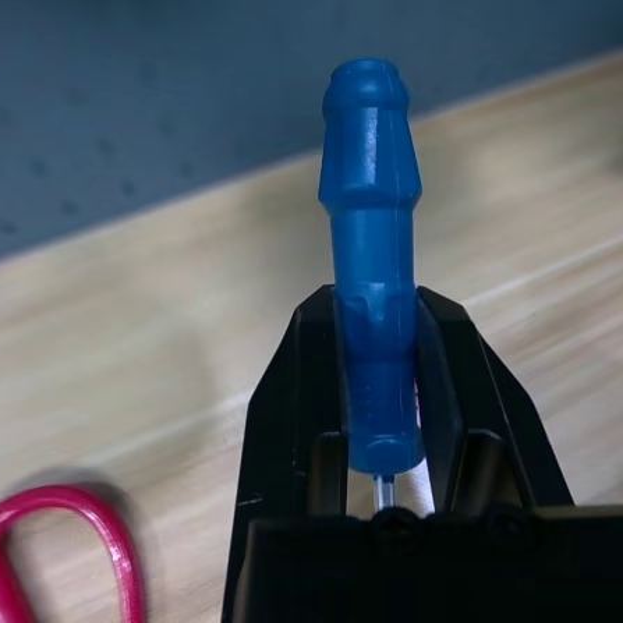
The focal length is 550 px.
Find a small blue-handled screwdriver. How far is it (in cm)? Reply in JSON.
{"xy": [370, 275], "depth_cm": 11.9}
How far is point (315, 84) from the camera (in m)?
0.209
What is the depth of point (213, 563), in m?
0.171
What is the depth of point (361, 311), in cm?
11.9
